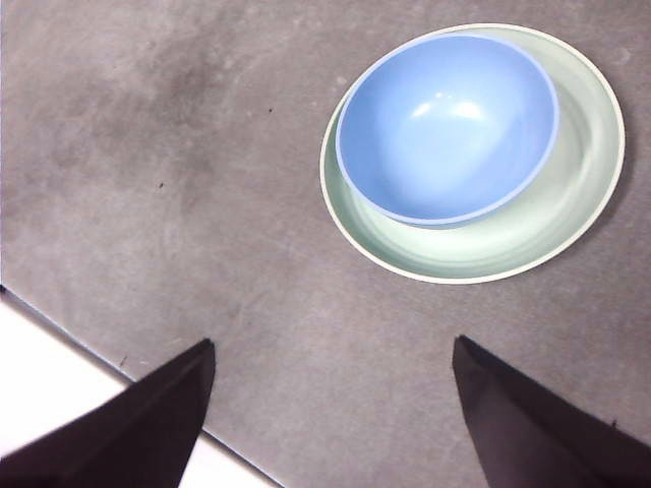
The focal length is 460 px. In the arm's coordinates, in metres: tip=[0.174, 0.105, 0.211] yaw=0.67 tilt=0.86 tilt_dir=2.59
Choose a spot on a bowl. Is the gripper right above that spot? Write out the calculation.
Bowl: at (448, 126)
Where the gripper would land: (444, 408)
Gap right in the image ≈ 0.023 m
Gap up in the image ≈ 0.204 m
Image right, in the arm's axes = (cos(yaw), sin(yaw)) = (cos(0.67), sin(0.67)) = (0.784, 0.621)
Image up, in the arm's axes = (-sin(yaw), cos(yaw)) = (-0.621, 0.784)
Move = gap right × image right + gap up × image up = 0.023 × (0.784, 0.621) + 0.204 × (-0.621, 0.784) = (-0.109, 0.174) m
Goal = tip + move = (0.174, 0.105) + (-0.109, 0.174) = (0.065, 0.279) m
Length of the move = √((-0.109)² + 0.174²) = 0.205 m
Lined up (within 0.02 m)? 0.205 ≥ 0.02, so no
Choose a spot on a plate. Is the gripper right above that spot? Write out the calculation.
Plate: at (570, 203)
Where the gripper would land: (444, 408)
Gap right in the image ≈ 0.092 m
Gap up in the image ≈ 0.123 m
Image right, in the arm's axes = (cos(yaw), sin(yaw)) = (cos(0.67), sin(0.67)) = (0.784, 0.621)
Image up, in the arm's axes = (-sin(yaw), cos(yaw)) = (-0.621, 0.784)
Move = gap right × image right + gap up × image up = 0.092 × (0.784, 0.621) + 0.123 × (-0.621, 0.784) = (-0.004, 0.154) m
Goal = tip + move = (0.174, 0.105) + (-0.004, 0.154) = (0.170, 0.259) m
Length of the move = √((-0.004)² + 0.154²) = 0.154 m
Lined up (within 0.02 m)? 0.154 ≥ 0.02, so no
